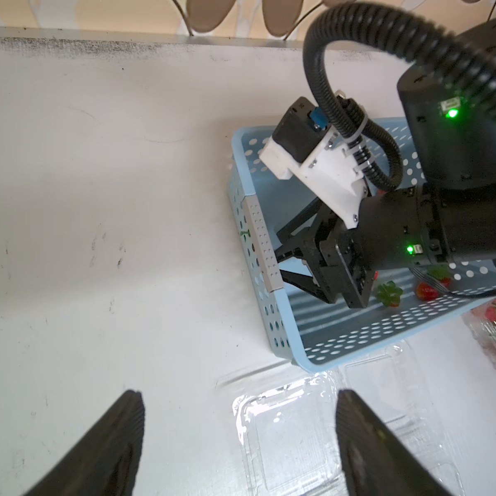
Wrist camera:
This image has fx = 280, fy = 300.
(1) how far is the blue basket at (320, 335) away from the gripper tips
I need it in centimetres. Digits only.
Solution: 23.0
